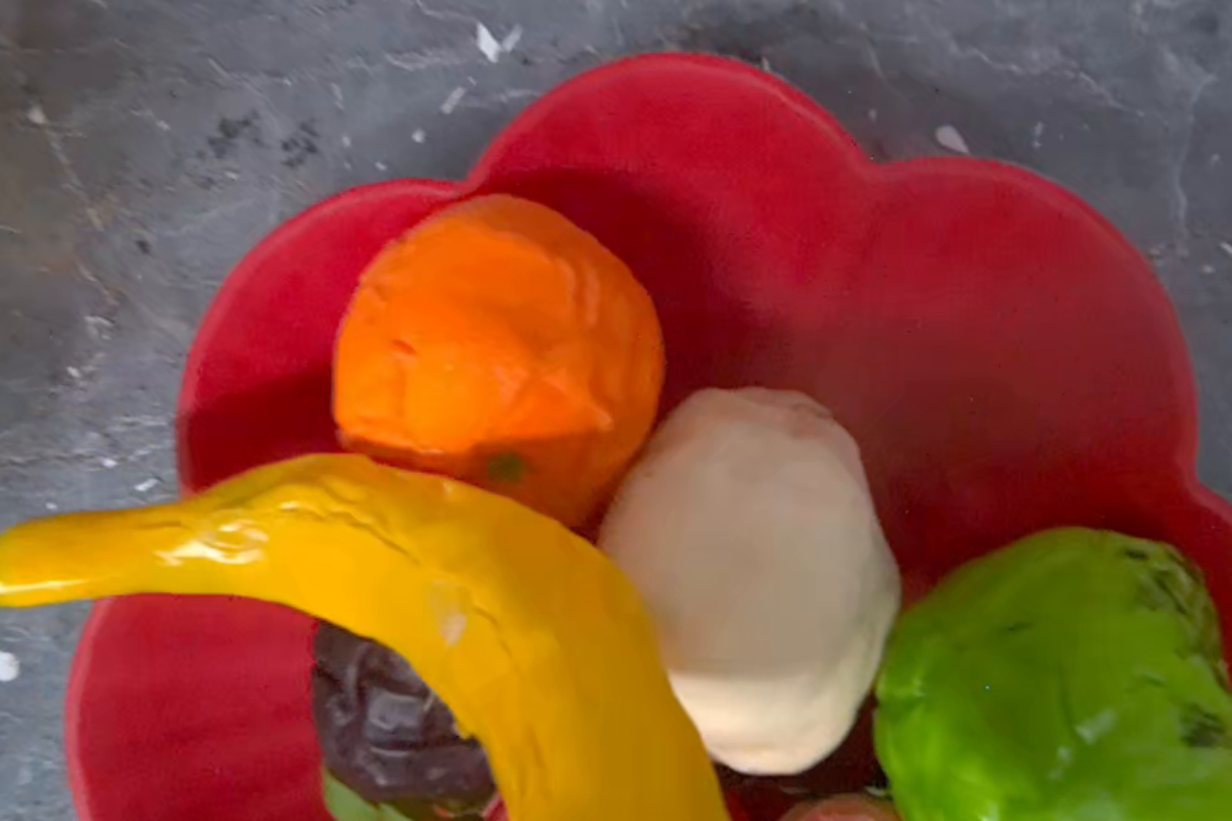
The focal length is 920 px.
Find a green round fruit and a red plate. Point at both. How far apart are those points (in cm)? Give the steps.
Green round fruit: at (1072, 755), depth ≈ 15.3 cm
Red plate: at (935, 293), depth ≈ 21.0 cm
Gap across the image ≈ 8.0 cm
Depth gap = 21.0 − 15.3 = 5.7 cm
Straight-line distance = √(gap across the image² + depth gap²) = √(8.0² + 5.7²) = 9.8 cm
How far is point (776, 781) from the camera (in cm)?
21.4
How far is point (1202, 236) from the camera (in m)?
0.239
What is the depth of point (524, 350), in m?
0.173
